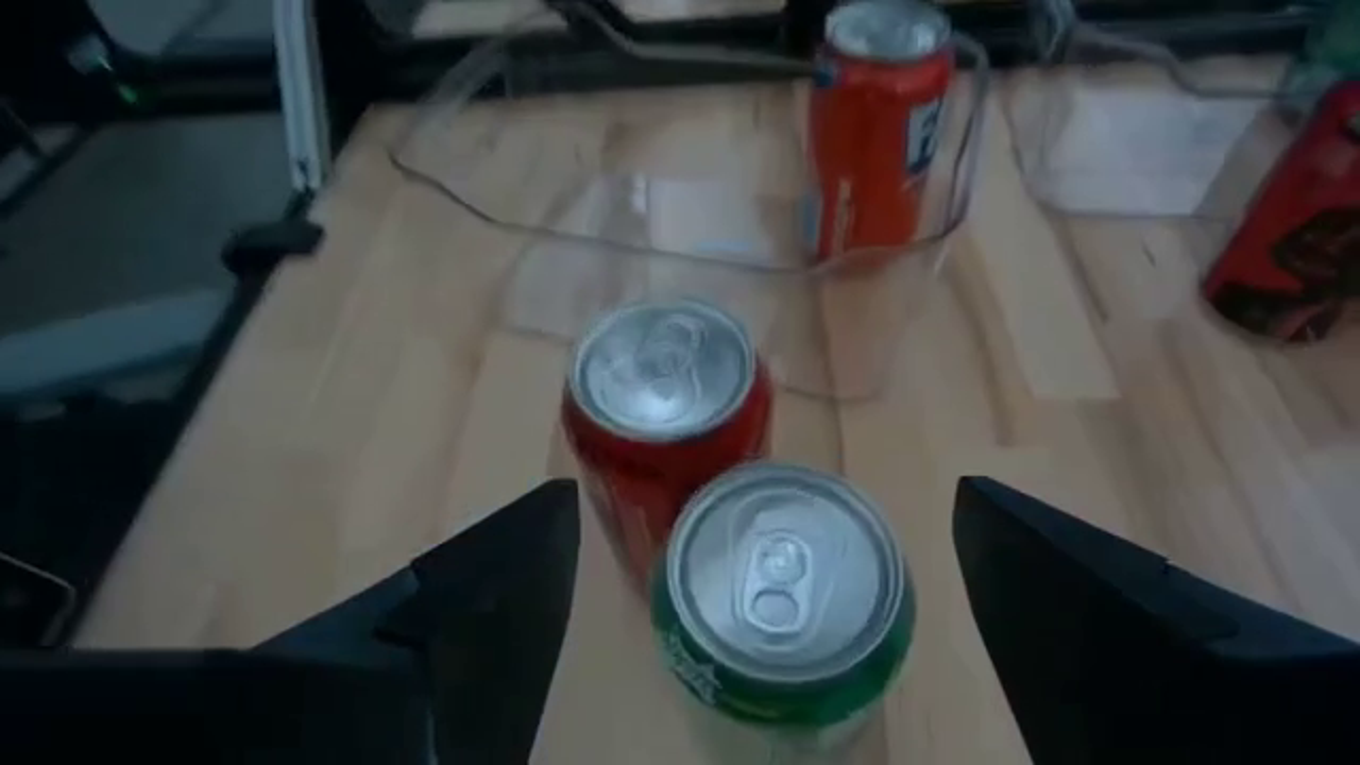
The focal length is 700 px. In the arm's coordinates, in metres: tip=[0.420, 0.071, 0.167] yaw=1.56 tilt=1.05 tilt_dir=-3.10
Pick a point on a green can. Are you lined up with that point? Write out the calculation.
Green can: pixel (783, 585)
Spot straight below the gripper: (760, 633)
Gap right in the picture ≈ 0.005 m
Gap up in the picture ≈ 0.010 m
Picture right, in the arm's axes = (cos(yaw), sin(yaw)) = (cos(1.56), sin(1.56)) = (0.011, 1.000)
Picture up, in the arm's axes = (-sin(yaw), cos(yaw)) = (-1.000, 0.011)
Move = gap right × picture right + gap up × picture up = 0.005 × (0.011, 1.000) + 0.010 × (-1.000, 0.011) = (-0.010, 0.005) m
Goal = tip + move = (0.420, 0.071) + (-0.010, 0.005) = (0.410, 0.076) m
Distance to move = √((-0.010)² + 0.005²) = 0.011 m
Lined up (within 0.02 m)? 0.011 < 0.02, so yes
